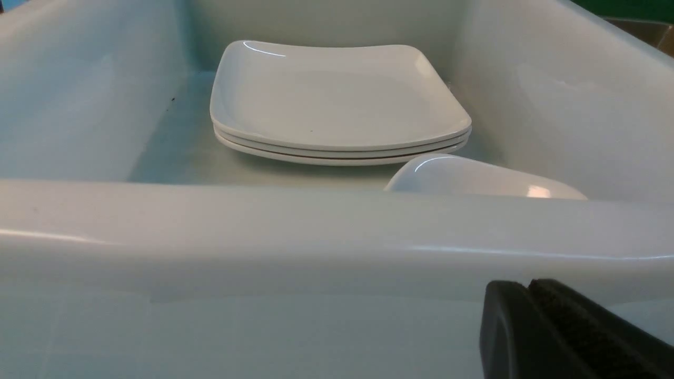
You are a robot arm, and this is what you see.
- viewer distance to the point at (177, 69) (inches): 21
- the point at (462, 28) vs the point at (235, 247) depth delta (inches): 17
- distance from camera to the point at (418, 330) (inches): 6
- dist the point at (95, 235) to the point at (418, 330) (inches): 4
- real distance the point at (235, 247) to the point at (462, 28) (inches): 20
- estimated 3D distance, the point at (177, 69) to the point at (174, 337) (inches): 18
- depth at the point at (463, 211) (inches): 6
